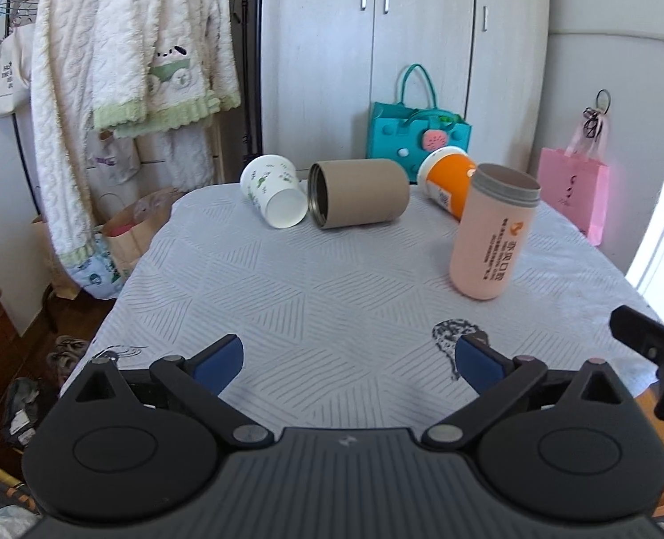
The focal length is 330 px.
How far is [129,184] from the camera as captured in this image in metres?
1.112

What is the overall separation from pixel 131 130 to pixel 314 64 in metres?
0.572

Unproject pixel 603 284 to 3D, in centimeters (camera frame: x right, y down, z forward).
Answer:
(32.9, 2.2, 30.4)

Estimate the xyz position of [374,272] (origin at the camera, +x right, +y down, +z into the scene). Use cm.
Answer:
(4.0, 0.3, 31.4)

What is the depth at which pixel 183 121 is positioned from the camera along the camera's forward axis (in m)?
0.640

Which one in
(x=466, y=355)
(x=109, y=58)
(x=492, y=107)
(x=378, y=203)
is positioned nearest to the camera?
(x=466, y=355)

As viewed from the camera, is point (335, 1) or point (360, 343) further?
point (335, 1)

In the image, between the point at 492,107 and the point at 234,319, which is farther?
the point at 492,107

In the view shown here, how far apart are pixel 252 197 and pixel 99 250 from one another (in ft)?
2.797

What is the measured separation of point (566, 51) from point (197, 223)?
4.273 feet

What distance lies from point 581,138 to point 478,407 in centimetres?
113.4

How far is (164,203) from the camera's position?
37.28 inches

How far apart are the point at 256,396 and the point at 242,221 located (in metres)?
0.244

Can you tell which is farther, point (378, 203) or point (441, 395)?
point (378, 203)

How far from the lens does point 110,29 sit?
0.396 metres

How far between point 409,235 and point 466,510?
35.6 cm

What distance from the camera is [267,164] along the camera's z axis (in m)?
0.377

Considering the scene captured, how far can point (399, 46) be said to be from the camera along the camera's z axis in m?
0.852

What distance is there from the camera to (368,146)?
952 millimetres

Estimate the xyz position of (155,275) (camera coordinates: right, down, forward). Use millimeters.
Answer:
(-174, 7, 294)

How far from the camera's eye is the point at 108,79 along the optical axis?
45.0 centimetres

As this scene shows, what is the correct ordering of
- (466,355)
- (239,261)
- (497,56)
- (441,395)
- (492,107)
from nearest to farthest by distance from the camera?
1. (466,355)
2. (441,395)
3. (239,261)
4. (497,56)
5. (492,107)

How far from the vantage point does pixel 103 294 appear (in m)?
1.002
